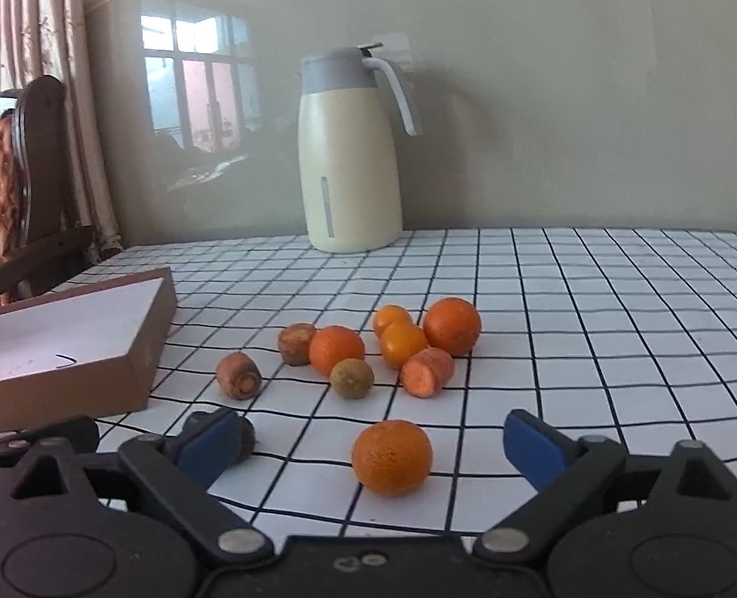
- checking depth order, point (297, 483) or point (158, 45) nearer the camera? Return JSON.
- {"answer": "point (297, 483)"}
- What distance separates point (414, 298) from the camera? Measure in centimetres. Return JSON.
- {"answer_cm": 43.7}
- please estimate depth for point (245, 314)
Measure in centimetres. Return JSON.
- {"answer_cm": 44.2}
